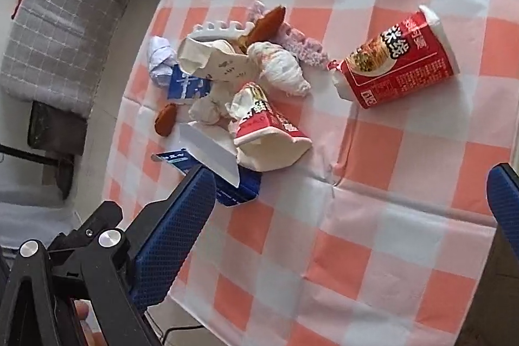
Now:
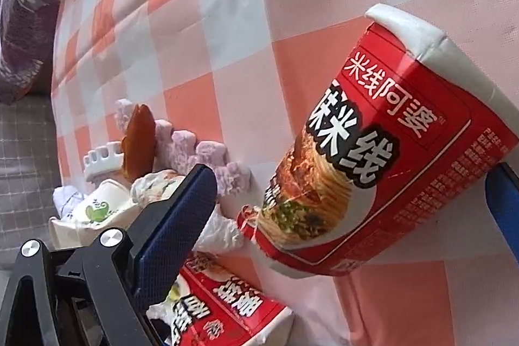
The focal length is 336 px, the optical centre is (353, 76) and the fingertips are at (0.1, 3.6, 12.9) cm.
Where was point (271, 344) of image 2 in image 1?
[290, 153]
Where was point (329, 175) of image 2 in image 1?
[383, 48]
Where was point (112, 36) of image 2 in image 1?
out of view
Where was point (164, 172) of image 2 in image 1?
[276, 45]
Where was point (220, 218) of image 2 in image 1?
[301, 75]
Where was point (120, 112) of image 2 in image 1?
[254, 7]
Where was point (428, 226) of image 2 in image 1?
[404, 102]
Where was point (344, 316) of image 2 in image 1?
[338, 151]
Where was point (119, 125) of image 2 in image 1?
[249, 13]
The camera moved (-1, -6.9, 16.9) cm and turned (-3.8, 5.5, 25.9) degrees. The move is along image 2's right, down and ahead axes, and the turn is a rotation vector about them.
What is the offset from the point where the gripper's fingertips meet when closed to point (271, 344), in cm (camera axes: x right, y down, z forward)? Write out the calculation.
Same point in image 1: (290, 153)
Lens distortion: too large to triangulate
Estimated depth: about 13.8 cm
Right of the camera: about -4.5 cm
Down from the camera: about 15.0 cm
Offset = (right, down, depth) - fingertips = (-4.5, 15.0, 13.8) - (0.1, 3.6, 12.9) = (-4.6, 11.4, 0.9) cm
If I closed now, would that point be between the fingertips? no
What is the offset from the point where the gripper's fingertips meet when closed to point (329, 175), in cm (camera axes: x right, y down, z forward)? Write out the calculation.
Same point in image 1: (383, 48)
Lens distortion: small
Corrected for the turn = (383, 48) rotated by (3.8, -5.5, -25.9) degrees = (332, 23)
Shift in y = 23 - 175 = -152 px
Pixels from centre = 23 - 76 = -53 px
Depth = (focal length * move down - pixels from centre * move ahead) / shift = (336 * (-6.9) - (-53) * 16.9) / (-152) = (-2318.4 - (-895.7)) / (-152) = -1422.7 / (-152) = 9.4 cm
Right of the camera: about -0.7 cm
Down from the camera: about 2.9 cm
Offset = (right, down, depth) - fingertips = (-0.7, 2.9, 9.4) - (0.1, 3.6, 12.9) = (-0.8, -0.7, -3.5) cm
If I closed now, would that point be between the fingertips? maybe
